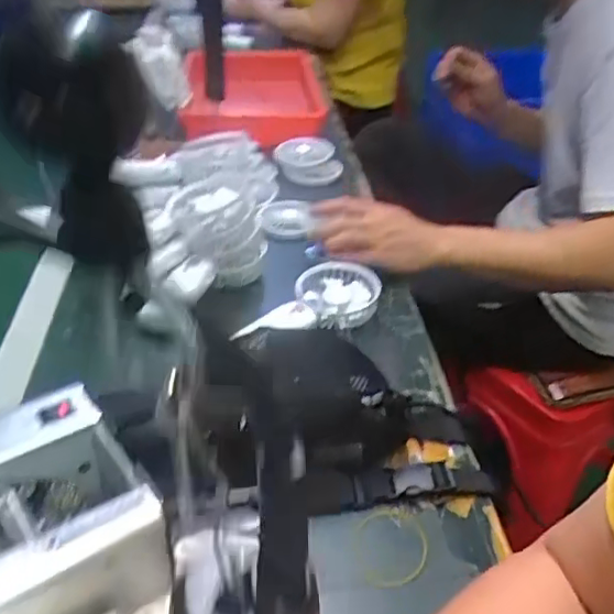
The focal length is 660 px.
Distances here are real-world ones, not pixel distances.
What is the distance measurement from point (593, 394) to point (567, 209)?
10.30 inches

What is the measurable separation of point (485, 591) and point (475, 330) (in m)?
0.572

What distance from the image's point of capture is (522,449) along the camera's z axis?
91.8cm

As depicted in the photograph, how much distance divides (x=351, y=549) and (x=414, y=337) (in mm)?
259

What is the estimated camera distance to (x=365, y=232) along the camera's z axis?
74.0cm

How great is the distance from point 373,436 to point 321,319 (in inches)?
6.92

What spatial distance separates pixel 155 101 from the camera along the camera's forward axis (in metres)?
0.995

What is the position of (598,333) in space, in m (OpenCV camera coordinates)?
(0.398, 0.037, 0.897)

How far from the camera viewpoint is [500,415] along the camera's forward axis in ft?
3.028

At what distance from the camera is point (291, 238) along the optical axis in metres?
0.827

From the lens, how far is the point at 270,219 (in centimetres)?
83.7

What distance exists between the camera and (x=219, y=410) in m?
0.502

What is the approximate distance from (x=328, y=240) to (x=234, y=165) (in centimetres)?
14.9

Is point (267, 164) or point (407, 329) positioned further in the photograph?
point (267, 164)

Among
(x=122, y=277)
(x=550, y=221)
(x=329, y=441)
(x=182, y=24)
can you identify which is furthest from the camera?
(x=182, y=24)

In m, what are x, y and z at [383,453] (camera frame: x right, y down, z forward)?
(0.063, 0.121, 0.539)

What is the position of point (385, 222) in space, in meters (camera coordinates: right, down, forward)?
(0.089, -0.096, 0.744)

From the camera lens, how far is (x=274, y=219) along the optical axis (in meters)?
0.838

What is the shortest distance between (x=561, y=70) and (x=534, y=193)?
24.1 centimetres

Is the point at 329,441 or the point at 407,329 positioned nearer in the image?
the point at 329,441

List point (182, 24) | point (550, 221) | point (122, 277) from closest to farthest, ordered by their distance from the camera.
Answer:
point (122, 277), point (550, 221), point (182, 24)

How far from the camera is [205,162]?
0.781m

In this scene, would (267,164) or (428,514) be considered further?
(267,164)
